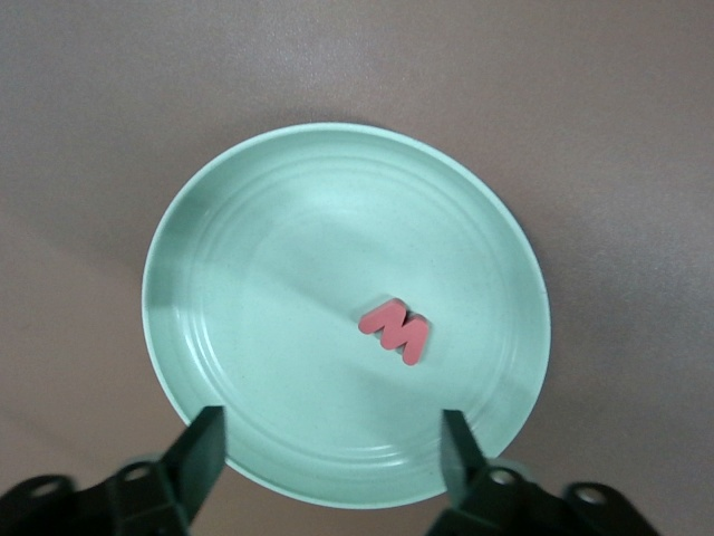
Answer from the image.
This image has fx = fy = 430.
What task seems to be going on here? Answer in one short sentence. A gripper seems to be picking up a small letter piece from a plate or placing it there.
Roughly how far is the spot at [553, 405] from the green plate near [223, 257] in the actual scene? roughly 19.3 cm
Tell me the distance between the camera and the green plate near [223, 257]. roughly 22.7 cm
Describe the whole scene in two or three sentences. A round, pale mint-green plate sits on a plain brownish-grey surface, with a small pinkish-red letter-shaped piece lying on it. Two black gripper fingers reach in from the bottom of the view, one on each side.
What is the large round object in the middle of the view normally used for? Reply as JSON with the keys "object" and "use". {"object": "plate", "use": "holding or serving food"}
